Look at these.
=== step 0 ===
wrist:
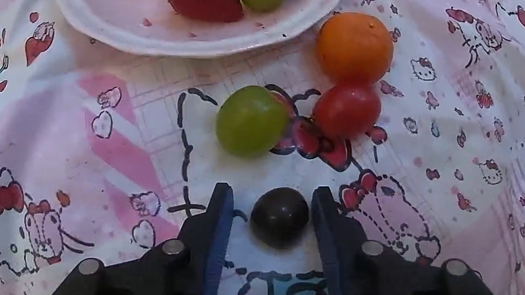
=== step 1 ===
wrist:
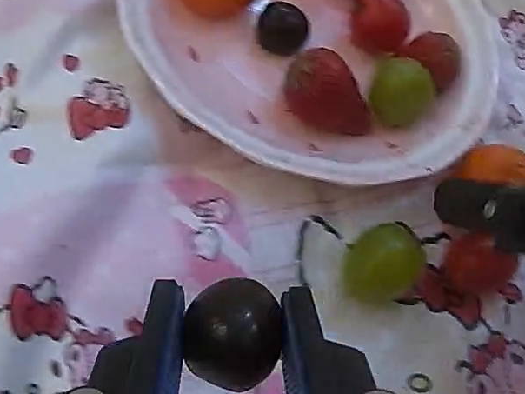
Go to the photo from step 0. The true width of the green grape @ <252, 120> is 29 mm.
